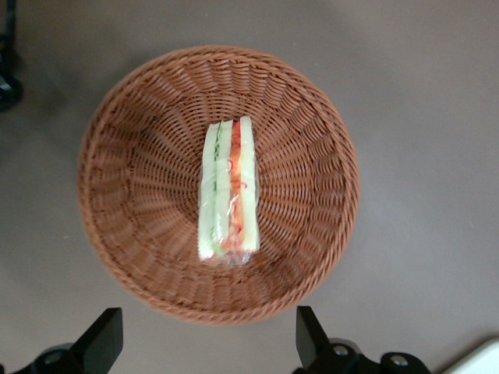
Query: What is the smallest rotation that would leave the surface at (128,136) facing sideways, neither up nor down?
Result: About 40°.
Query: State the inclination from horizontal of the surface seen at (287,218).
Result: About 4°.
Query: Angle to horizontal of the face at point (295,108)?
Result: About 52°.
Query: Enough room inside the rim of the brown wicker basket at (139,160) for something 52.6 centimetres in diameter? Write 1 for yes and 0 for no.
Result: 0
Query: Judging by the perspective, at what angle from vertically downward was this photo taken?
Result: About 8°.
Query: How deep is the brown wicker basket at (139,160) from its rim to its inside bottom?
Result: About 4.9 centimetres.
